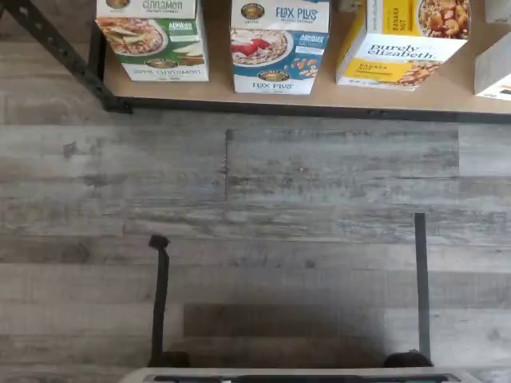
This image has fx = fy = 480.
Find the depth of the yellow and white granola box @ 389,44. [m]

about 0.636m

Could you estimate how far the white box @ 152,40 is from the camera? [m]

about 0.642m

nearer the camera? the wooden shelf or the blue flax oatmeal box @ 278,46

the blue flax oatmeal box

